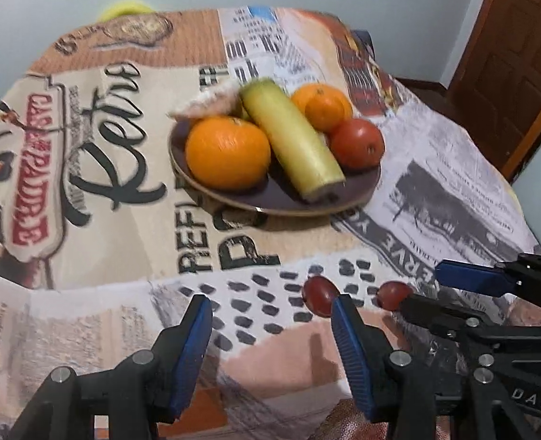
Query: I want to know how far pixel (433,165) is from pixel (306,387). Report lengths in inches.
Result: 10.7
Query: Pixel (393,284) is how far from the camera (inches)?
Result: 7.1
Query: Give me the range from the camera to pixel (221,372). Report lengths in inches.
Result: 5.8
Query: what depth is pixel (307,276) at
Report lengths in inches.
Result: 7.6
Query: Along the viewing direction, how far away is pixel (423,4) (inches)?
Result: 48.2
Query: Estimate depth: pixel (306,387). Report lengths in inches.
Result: 5.7
